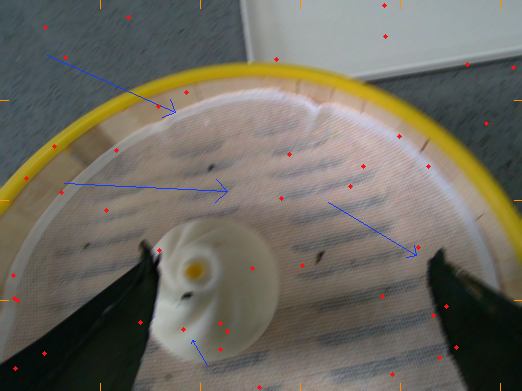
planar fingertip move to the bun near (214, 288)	2.5 cm to the left, then 1.3 cm down
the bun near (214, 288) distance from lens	11.2 cm
